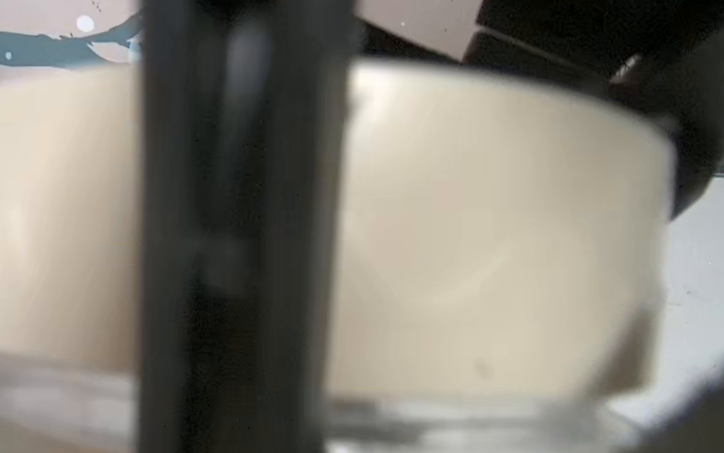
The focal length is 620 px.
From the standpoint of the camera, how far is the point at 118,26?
0.660 m

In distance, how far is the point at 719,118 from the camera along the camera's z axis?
4.07 inches

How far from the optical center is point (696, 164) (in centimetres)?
11.1

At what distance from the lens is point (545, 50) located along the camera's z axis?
11.1 cm

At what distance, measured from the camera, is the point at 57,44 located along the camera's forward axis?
0.602 metres

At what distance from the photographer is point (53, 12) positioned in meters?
0.595

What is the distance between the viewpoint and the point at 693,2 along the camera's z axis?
0.094m

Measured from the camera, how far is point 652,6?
9.7cm
